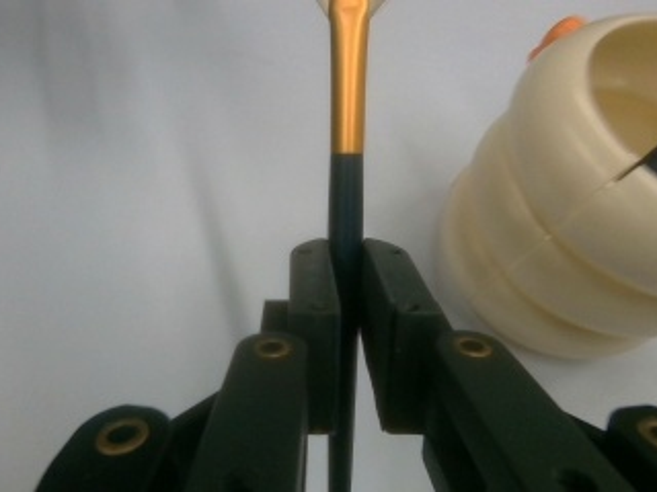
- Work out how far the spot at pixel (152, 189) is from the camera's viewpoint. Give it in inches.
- 8.5 inches.
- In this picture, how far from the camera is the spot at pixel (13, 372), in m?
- 0.171 meters.
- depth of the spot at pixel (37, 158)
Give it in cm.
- 21.6 centimeters.
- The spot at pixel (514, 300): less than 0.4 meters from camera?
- Yes.
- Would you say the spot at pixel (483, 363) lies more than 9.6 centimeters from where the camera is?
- No.
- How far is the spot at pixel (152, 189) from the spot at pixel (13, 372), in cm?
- 9.9 centimeters.
